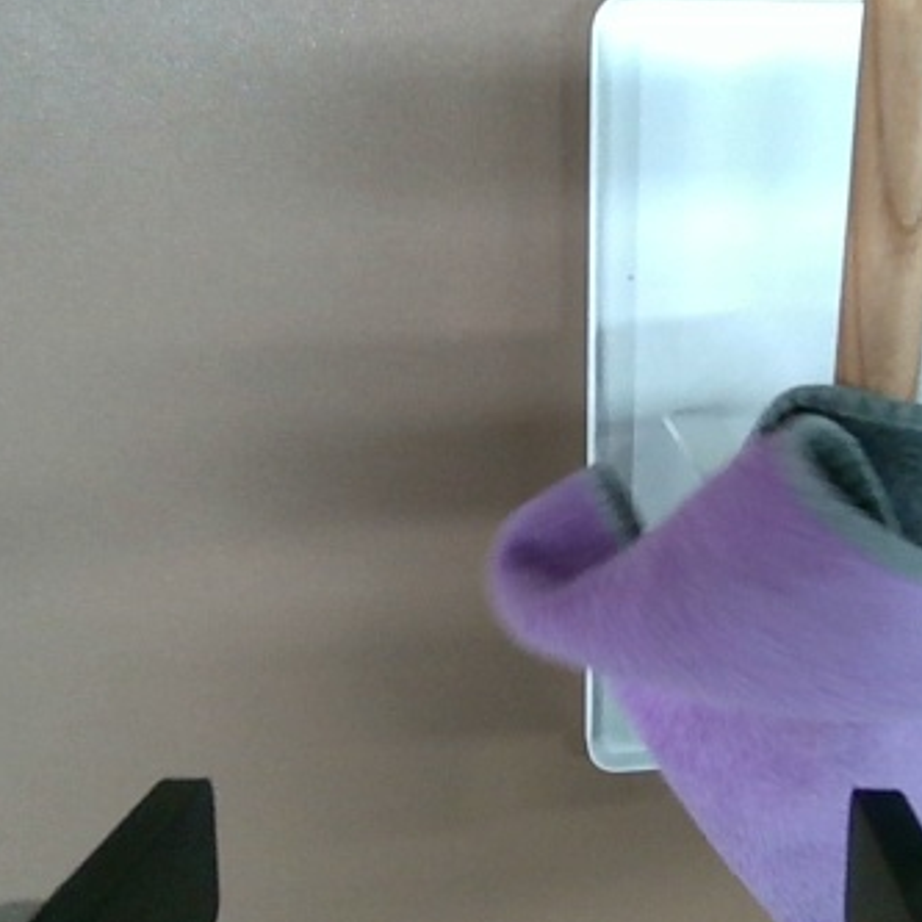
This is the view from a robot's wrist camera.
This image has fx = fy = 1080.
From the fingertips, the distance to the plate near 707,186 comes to 195 mm.
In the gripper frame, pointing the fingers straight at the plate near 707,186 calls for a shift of 39 mm to the right and 122 mm up.
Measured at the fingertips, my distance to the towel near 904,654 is 68 mm.
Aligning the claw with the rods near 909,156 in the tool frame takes 61 mm to the right and 108 mm up.
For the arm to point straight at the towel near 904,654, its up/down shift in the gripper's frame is 25 mm up.
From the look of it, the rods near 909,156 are 177 mm from the camera.
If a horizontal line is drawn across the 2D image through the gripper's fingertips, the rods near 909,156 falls above it.
